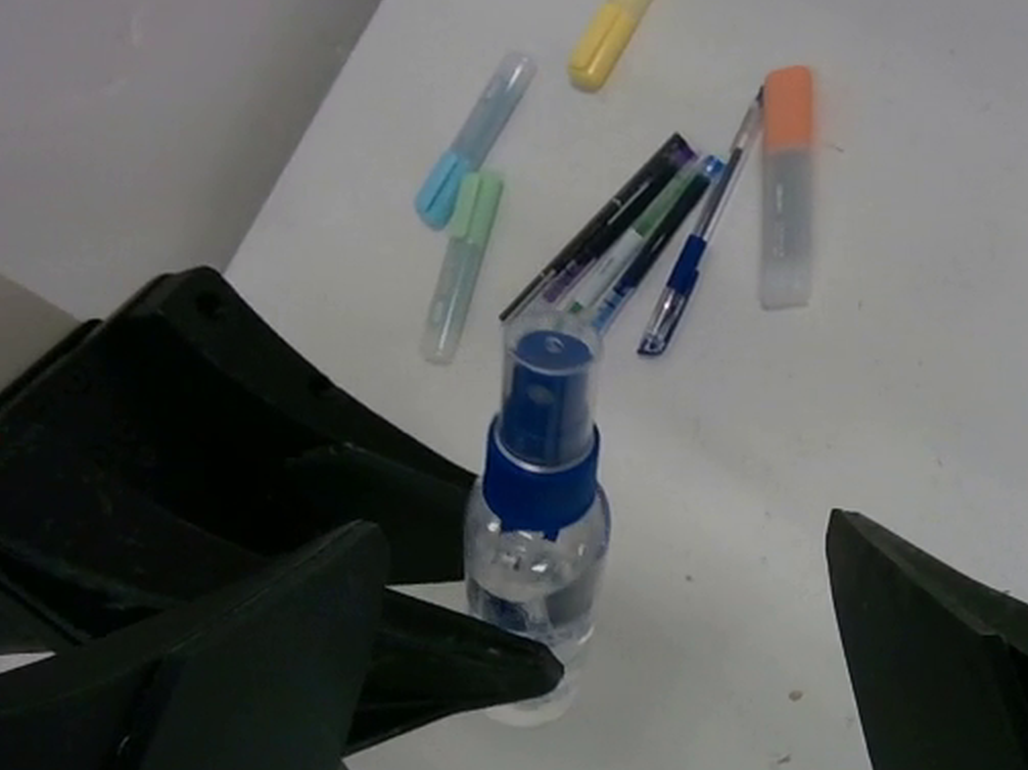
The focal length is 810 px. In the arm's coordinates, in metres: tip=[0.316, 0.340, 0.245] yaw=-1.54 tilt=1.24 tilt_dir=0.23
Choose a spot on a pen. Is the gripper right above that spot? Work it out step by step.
Pen: pixel (681, 282)
Spot straight below the gripper: (879, 618)
Error right in the picture ≈ -0.077 m
Error up in the picture ≈ 0.165 m
Picture right, in the arm's axes = (cos(yaw), sin(yaw)) = (cos(-1.54), sin(-1.54)) = (0.031, -1.000)
Picture up, in the arm's axes = (-sin(yaw), cos(yaw)) = (1.000, 0.031)
Move = error right × picture right + error up × picture up = -0.077 × (0.031, -1.000) + 0.165 × (1.000, 0.031) = (0.163, 0.082) m
Goal = tip + move = (0.316, 0.340) + (0.163, 0.082) = (0.479, 0.422) m
Length of the move = √(0.163² + 0.082²) = 0.182 m
Lined up (within 0.02 m)? 0.182 ≥ 0.02, so no
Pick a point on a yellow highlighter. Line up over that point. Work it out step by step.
Yellow highlighter: pixel (595, 56)
Spot straight below the gripper: (879, 618)
Error right in the picture ≈ -0.119 m
Error up in the picture ≈ 0.314 m
Picture right, in the arm's axes = (cos(yaw), sin(yaw)) = (cos(-1.54), sin(-1.54)) = (0.031, -1.000)
Picture up, in the arm's axes = (-sin(yaw), cos(yaw)) = (1.000, 0.031)
Move = error right × picture right + error up × picture up = -0.119 × (0.031, -1.000) + 0.314 × (1.000, 0.031) = (0.310, 0.129) m
Goal = tip + move = (0.316, 0.340) + (0.310, 0.129) = (0.626, 0.469) m
Length of the move = √(0.310² + 0.129²) = 0.336 m
Lined up to begin with (within 0.02 m)? 0.336 ≥ 0.02, so no
